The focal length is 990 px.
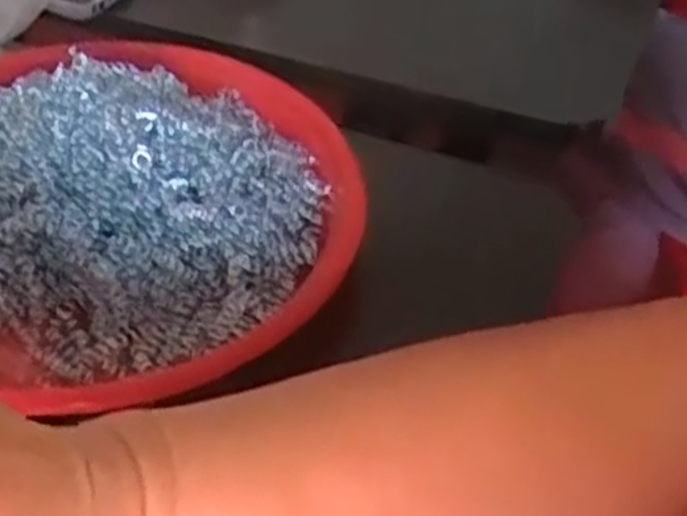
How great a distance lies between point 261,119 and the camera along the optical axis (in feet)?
1.604

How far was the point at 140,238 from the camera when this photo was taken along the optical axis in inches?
15.78

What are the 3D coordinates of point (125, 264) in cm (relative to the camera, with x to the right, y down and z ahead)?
(-8.8, 0.3, 39.4)

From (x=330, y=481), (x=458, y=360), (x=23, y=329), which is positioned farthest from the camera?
(x=23, y=329)

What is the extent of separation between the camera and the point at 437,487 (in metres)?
0.283

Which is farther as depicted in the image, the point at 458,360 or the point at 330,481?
the point at 458,360

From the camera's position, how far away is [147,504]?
25.1cm

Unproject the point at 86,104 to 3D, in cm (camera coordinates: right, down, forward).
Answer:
(-10.8, -6.4, 41.0)

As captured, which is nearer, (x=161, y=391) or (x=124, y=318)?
(x=161, y=391)

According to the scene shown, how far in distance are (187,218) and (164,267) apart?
0.079 feet

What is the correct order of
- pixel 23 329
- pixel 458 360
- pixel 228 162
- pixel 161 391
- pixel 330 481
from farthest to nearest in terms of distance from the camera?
pixel 228 162 → pixel 23 329 → pixel 161 391 → pixel 458 360 → pixel 330 481

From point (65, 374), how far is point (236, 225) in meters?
0.096

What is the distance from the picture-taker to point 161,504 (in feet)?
0.831

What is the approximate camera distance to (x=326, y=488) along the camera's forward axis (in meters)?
0.270

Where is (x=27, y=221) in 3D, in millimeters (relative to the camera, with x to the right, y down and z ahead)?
(-126, -15, 388)

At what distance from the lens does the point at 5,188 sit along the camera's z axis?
393mm

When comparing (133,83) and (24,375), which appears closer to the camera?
(24,375)

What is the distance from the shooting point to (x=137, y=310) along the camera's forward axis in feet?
1.285

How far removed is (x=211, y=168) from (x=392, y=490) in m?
0.196

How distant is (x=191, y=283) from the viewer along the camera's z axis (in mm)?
402

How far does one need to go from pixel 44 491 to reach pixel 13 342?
6.99 inches

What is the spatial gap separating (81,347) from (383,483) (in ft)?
0.519

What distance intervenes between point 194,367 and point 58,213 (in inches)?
3.58
